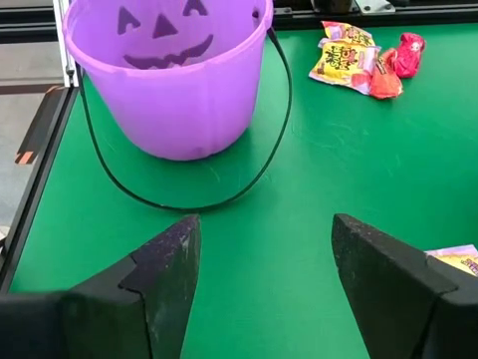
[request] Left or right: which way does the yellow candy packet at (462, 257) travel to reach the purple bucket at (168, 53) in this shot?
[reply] left
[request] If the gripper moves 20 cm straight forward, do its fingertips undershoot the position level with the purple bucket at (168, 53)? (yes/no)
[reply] yes
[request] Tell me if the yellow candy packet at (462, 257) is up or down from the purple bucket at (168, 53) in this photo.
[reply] down
